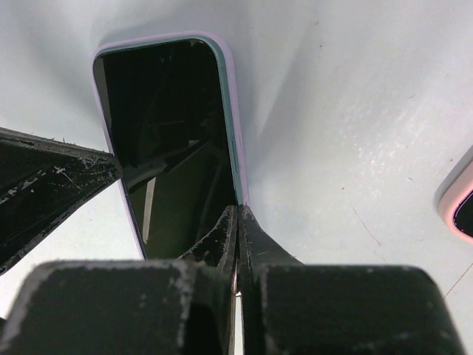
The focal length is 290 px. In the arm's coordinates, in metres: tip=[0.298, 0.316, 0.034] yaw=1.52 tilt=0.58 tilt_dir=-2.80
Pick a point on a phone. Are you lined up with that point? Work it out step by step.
Phone: pixel (165, 89)
Where the gripper would land: (244, 199)
Offset right in the image ≈ -0.036 m
Offset up in the image ≈ 0.060 m
Image right, in the arm's axes = (cos(yaw), sin(yaw)) = (cos(1.52), sin(1.52)) = (0.051, 0.999)
Image up, in the arm's axes = (-sin(yaw), cos(yaw)) = (-0.999, 0.051)
Move = offset right * image right + offset up * image up = -0.036 * (0.051, 0.999) + 0.060 * (-0.999, 0.051) = (-0.062, -0.033) m
New position = tip + move = (0.298, 0.316) + (-0.062, -0.033) = (0.236, 0.283) m
Distance to move = sqrt((-0.062)^2 + (-0.033)^2) = 0.070 m
Lined up (within 0.02 m)? 0.070 >= 0.02, so no
